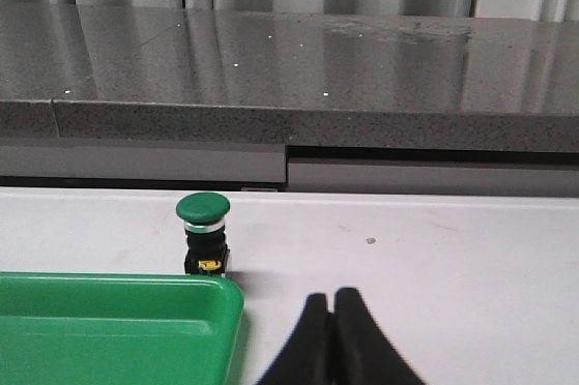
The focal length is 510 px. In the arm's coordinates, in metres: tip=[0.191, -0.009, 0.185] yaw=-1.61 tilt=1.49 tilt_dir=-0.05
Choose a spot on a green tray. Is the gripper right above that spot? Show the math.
Green tray: pixel (116, 359)
Spot straight below the gripper: below the image
Offset right in the image ≈ -0.141 m
Offset up in the image ≈ 0.168 m
Image right, in the arm's axes = (cos(yaw), sin(yaw)) = (cos(-1.61), sin(-1.61)) = (-0.039, -0.999)
Image up, in the arm's axes = (-sin(yaw), cos(yaw)) = (0.999, -0.039)
Move = offset right × image right + offset up × image up = -0.141 × (-0.039, -0.999) + 0.168 × (0.999, -0.039) = (0.173, 0.134) m
Goal = tip + move = (0.191, -0.009) + (0.173, 0.134) = (0.364, 0.125) m
Length of the move = √(0.173² + 0.134²) = 0.219 m
Lined up (within 0.02 m)? 0.219 ≥ 0.02, so no
